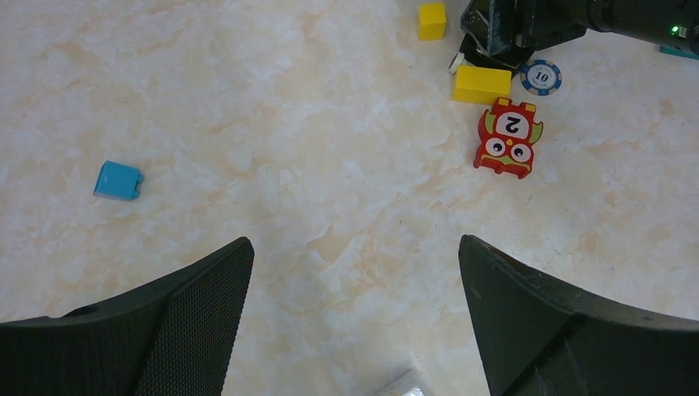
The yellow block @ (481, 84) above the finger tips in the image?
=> Yes.
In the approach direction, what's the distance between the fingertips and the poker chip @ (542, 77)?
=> 24.3 centimeters ahead.
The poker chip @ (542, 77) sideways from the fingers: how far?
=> Just about 18.9 centimeters right.
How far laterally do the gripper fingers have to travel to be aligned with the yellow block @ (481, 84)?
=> Close to 11.9 centimeters right.
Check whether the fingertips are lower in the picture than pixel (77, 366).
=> No.
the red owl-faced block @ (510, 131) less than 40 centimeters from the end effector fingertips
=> Yes
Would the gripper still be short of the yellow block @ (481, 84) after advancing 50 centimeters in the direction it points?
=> No
